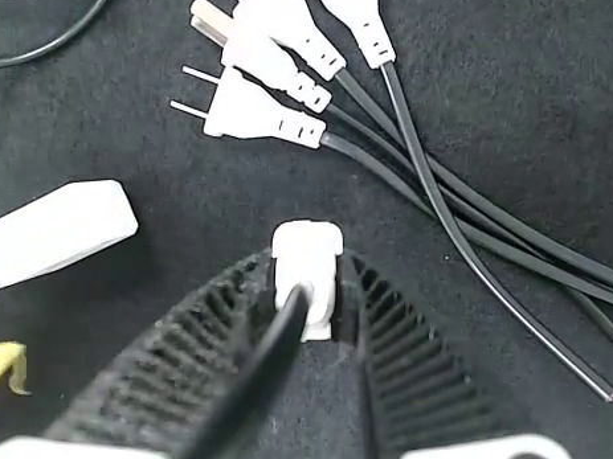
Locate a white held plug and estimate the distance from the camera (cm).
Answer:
(307,253), 12.9 cm

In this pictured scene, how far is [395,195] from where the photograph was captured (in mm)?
202

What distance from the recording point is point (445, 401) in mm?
89

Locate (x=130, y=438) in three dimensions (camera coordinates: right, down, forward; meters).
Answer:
(-0.024, 0.028, 0.086)

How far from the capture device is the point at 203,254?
0.699 ft

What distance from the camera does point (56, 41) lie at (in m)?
0.209

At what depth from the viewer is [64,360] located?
0.224m

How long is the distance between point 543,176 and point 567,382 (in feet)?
0.233

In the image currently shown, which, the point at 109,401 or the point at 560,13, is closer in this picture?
the point at 109,401

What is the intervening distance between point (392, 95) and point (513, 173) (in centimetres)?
4.9

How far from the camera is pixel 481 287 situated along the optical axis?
20.1 centimetres

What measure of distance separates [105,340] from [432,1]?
0.537 ft

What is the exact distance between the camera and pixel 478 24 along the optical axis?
193 mm

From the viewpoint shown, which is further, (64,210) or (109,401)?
(64,210)

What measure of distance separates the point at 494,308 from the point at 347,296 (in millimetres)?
101

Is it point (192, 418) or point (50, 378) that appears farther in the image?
point (50, 378)

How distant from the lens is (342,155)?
20.4 centimetres

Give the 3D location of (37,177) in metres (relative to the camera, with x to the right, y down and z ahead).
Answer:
(-0.094, -0.018, 0.218)
